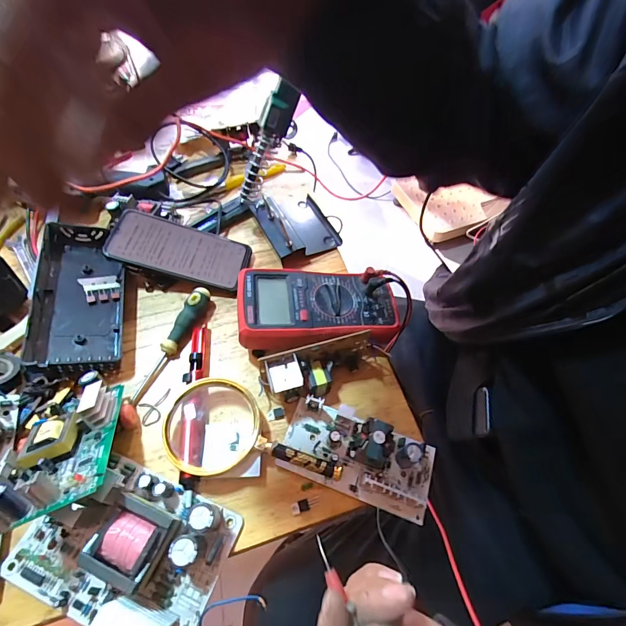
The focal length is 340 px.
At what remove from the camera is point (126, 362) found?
15.04 inches

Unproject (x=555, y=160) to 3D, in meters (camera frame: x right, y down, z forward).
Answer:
(0.147, -0.093, 0.209)

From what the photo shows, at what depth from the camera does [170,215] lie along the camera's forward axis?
0.459m

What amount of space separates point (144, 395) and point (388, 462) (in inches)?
10.36

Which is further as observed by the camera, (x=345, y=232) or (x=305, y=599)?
(x=345, y=232)

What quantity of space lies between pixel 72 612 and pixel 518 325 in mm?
424

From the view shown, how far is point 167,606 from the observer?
27.4 centimetres

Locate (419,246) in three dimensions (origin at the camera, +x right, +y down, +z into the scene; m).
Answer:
(0.427, -0.266, 1.382)

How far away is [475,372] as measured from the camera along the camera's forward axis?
0.447m

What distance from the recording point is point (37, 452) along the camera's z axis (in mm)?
266

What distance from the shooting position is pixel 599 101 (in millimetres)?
180

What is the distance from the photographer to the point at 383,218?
126.0cm

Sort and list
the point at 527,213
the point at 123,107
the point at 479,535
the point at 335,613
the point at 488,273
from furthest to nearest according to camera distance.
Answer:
the point at 479,535 > the point at 488,273 > the point at 527,213 > the point at 335,613 > the point at 123,107

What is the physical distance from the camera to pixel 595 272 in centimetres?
21.8

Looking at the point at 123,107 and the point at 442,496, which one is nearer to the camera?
the point at 123,107

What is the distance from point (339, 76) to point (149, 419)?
1.119 ft

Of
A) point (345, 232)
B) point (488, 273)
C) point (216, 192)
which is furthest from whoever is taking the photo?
point (345, 232)

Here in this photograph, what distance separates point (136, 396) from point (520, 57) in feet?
1.410

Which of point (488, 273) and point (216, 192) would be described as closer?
point (488, 273)

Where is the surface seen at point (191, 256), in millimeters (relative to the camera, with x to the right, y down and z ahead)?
(-152, -71, 430)

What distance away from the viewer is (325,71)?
0.187m

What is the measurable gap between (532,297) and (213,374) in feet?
1.025

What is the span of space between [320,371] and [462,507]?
0.778ft
